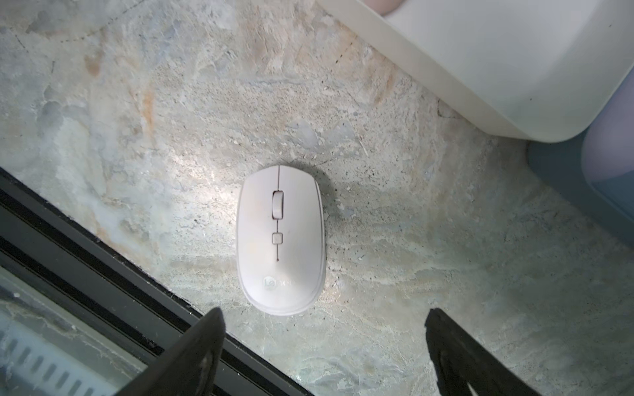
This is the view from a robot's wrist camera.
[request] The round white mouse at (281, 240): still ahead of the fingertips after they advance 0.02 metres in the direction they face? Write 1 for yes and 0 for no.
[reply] 1
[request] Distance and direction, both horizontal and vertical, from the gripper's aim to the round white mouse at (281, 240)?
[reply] 0.026 metres to the left, 0.003 metres up
